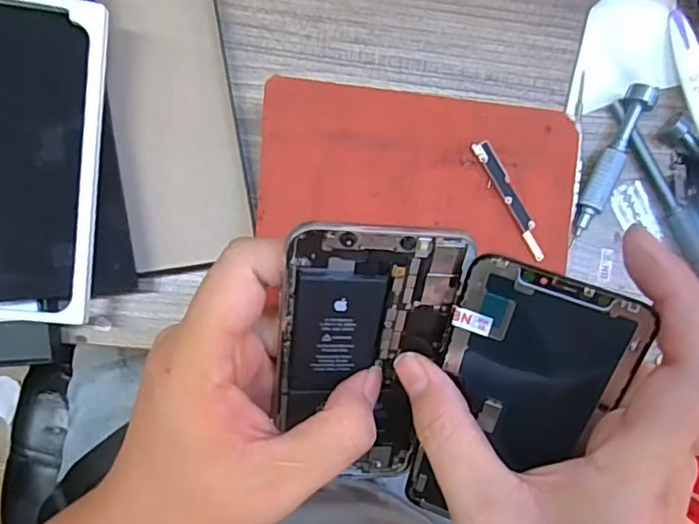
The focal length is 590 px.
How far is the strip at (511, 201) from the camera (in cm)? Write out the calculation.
Edges: (476, 142), (544, 258)
Actual size across the view ≈ 6.9 cm
Apparent size = √((544 - 476)² + (258 - 142)²) = 134 px
Distance from the camera = focal length × actual size / apparent size = 590 × 6.9 / 134 = 30.4 cm
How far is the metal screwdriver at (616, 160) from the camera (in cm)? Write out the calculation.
Edges: (648, 85), (575, 238)
Actual size across the view ≈ 9.9 cm
Apparent size = √((648 - 575)² + (238 - 85)²) = 170 px
Distance from the camera = focal length × actual size / apparent size = 590 × 9.9 / 170 = 34.4 cm
